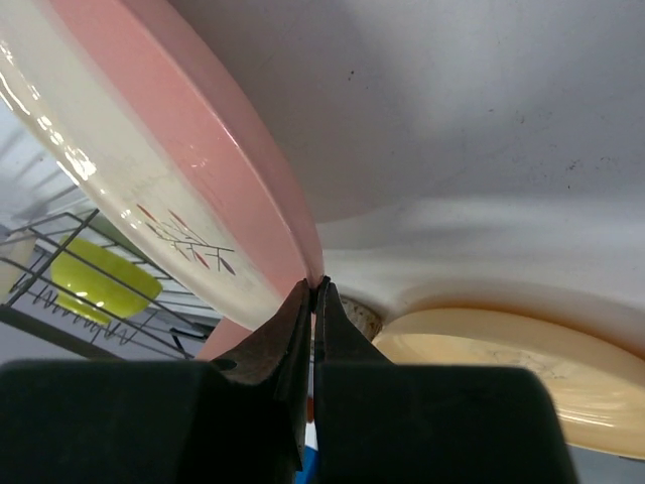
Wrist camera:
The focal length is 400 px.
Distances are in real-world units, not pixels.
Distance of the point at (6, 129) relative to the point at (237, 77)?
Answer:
around 24.1 cm
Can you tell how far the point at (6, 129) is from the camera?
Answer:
around 28.2 cm
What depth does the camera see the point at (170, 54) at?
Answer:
around 10.1 cm
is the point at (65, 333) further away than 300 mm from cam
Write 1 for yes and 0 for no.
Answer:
1
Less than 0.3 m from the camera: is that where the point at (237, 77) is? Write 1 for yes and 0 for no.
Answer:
1
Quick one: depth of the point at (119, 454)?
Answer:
around 2.9 cm
